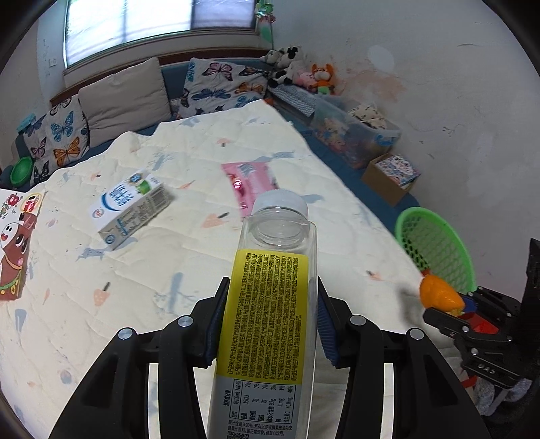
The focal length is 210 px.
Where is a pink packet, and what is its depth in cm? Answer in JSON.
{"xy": [252, 179], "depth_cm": 27.2}
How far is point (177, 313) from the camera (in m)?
0.185
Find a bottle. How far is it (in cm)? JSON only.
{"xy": [263, 380], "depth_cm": 6.6}
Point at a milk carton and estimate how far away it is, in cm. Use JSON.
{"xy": [137, 199], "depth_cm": 21.6}
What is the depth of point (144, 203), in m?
0.226
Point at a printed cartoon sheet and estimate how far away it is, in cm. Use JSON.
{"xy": [194, 230], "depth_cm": 24.8}
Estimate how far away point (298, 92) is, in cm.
114.4
